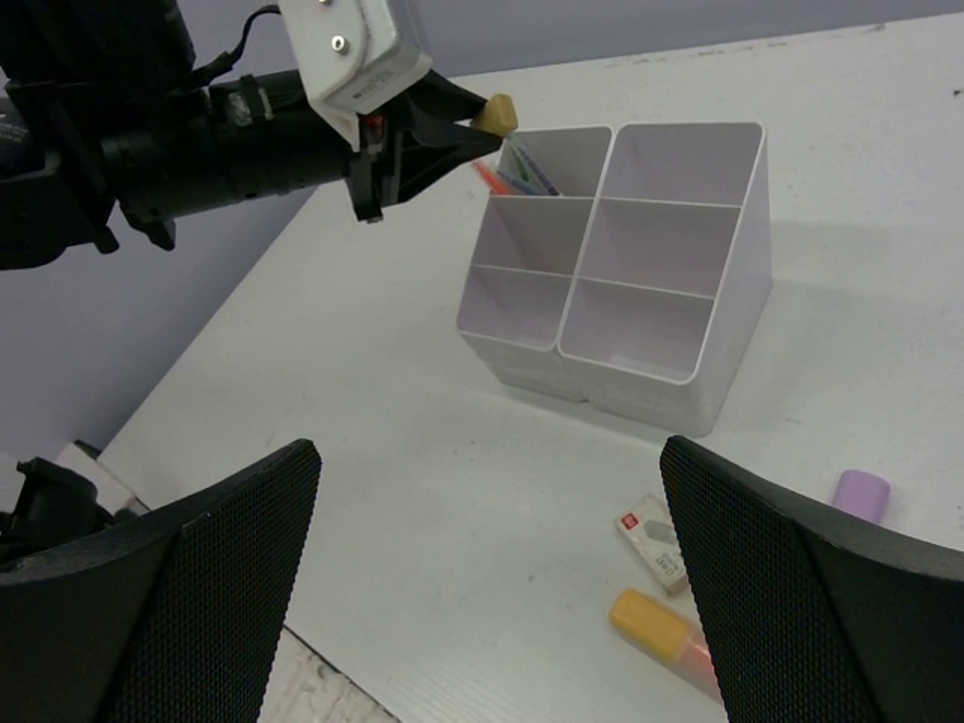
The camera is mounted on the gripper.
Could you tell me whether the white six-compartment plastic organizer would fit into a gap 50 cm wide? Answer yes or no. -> Yes.
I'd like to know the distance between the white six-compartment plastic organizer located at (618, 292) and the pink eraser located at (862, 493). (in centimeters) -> 17.7 cm.
